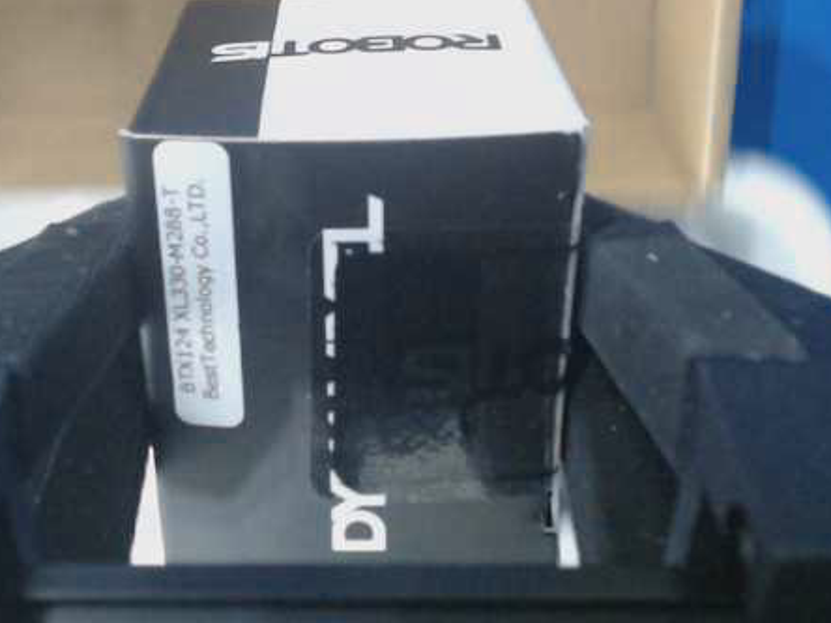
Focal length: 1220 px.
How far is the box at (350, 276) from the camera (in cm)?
13.1
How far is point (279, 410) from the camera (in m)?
0.137
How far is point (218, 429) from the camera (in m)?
0.139
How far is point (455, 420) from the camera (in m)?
0.137
